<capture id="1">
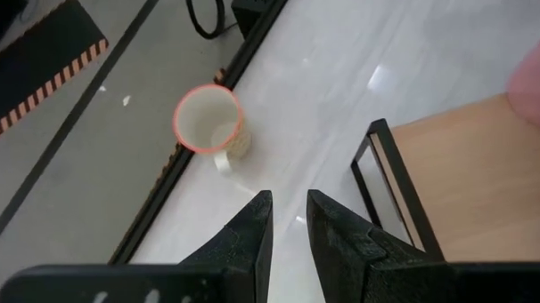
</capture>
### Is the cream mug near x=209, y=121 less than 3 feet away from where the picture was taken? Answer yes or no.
Yes.

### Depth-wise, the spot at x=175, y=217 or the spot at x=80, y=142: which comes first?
The spot at x=175, y=217.

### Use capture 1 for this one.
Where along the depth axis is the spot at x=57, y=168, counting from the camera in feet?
4.9 feet.

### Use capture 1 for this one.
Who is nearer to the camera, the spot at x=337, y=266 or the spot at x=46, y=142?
The spot at x=337, y=266.

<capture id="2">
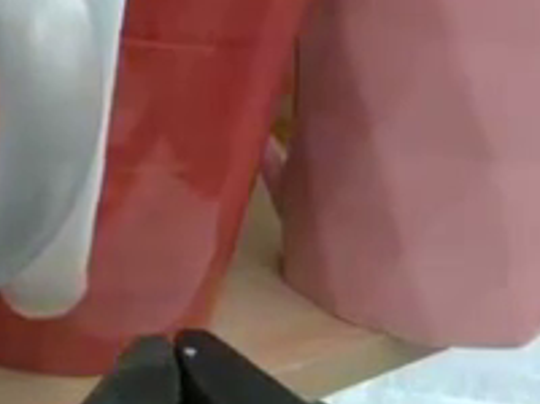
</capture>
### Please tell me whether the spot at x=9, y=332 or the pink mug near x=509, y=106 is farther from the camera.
The pink mug near x=509, y=106.

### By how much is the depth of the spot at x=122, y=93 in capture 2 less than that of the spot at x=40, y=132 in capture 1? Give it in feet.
4.6 feet.

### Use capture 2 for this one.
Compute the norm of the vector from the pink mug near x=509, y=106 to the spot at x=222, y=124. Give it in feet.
0.2 feet.

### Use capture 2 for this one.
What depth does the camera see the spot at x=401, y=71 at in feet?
0.7 feet.

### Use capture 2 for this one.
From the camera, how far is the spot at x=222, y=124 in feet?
0.5 feet.

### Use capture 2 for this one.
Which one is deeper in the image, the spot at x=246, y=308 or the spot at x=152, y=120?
The spot at x=246, y=308.

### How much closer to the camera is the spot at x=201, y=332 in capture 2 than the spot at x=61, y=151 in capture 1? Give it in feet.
4.6 feet.

